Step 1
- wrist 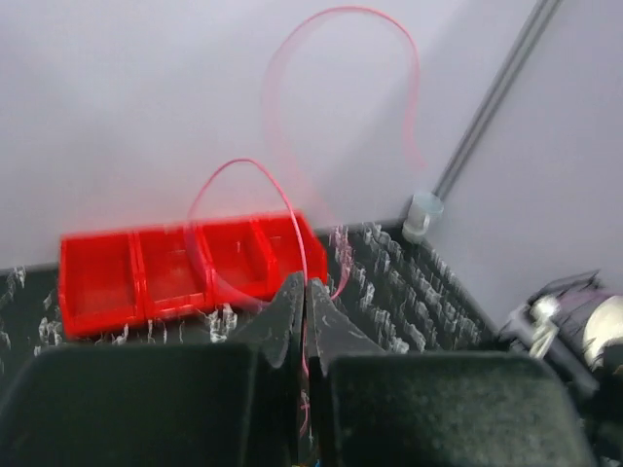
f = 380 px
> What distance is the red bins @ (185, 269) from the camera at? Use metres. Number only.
0.792
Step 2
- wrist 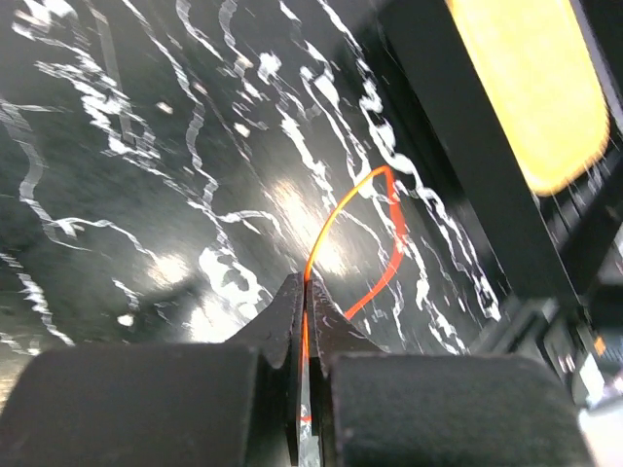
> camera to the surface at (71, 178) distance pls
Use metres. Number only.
0.199
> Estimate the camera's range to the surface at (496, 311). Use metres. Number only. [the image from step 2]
0.356
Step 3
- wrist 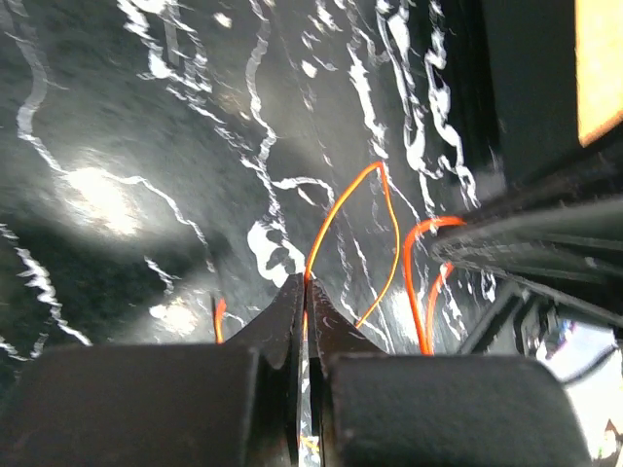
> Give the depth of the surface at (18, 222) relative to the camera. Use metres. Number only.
0.124
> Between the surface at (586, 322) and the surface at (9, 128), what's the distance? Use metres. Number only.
0.531
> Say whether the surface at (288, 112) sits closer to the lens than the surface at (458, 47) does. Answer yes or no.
yes
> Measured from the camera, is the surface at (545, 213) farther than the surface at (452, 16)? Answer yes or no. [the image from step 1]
yes
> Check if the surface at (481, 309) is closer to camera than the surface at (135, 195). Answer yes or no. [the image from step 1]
no
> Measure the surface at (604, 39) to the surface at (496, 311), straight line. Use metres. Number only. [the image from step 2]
0.362
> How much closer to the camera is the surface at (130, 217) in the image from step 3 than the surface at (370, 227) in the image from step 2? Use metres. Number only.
0.147
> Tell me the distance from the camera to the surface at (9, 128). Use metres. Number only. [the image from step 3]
0.119
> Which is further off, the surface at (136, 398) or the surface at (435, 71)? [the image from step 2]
surface at (435, 71)
